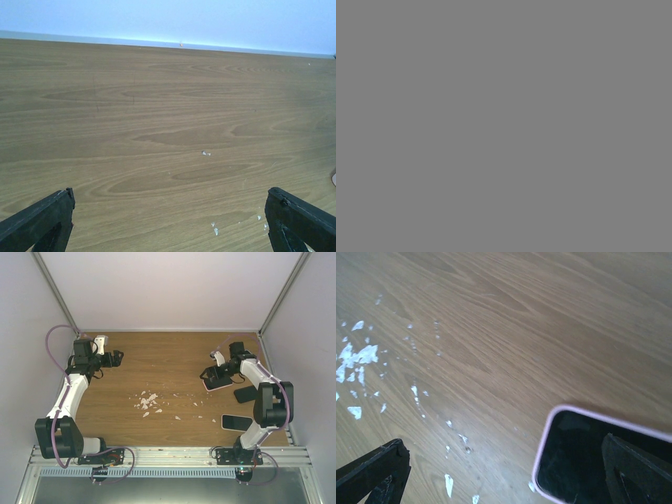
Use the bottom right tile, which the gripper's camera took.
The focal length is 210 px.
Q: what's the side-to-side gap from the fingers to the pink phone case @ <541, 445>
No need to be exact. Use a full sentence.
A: The left/right displacement of the pink phone case @ <541, 445> relative to the tool tip is 3 centimeters to the right.
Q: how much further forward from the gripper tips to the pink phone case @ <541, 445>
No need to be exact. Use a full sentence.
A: The approach-axis offset between the TCP and the pink phone case @ <541, 445> is 6 centimeters.
